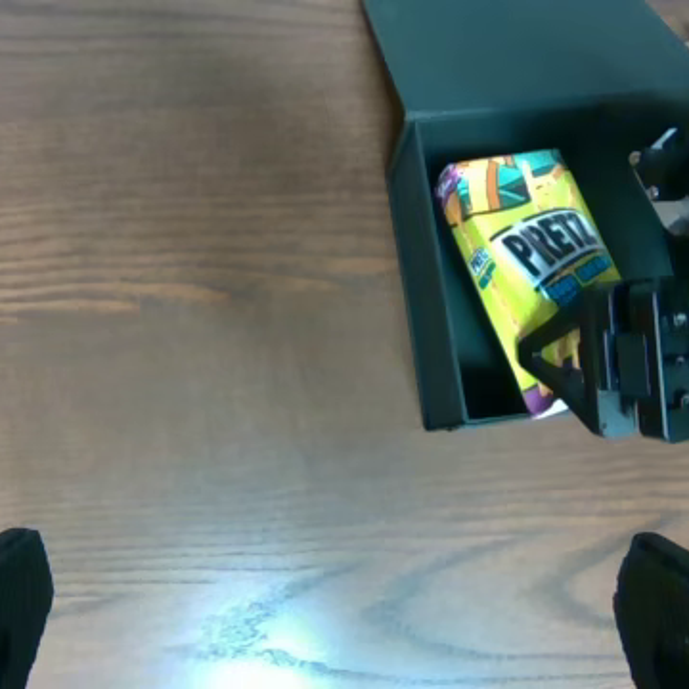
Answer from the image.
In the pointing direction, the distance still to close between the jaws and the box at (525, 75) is 352 mm.
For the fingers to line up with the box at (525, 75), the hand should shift 123 mm right.
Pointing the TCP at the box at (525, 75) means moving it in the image up.
